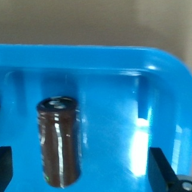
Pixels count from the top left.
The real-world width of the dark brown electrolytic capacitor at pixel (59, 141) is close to 27 mm.
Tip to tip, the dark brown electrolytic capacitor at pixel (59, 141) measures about 67 mm.
